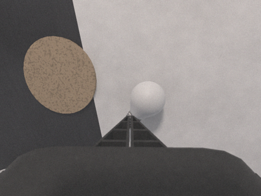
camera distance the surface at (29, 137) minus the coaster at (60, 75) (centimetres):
4.5
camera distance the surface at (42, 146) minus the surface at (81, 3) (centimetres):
7.1
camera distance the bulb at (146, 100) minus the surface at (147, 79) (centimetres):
-3.1
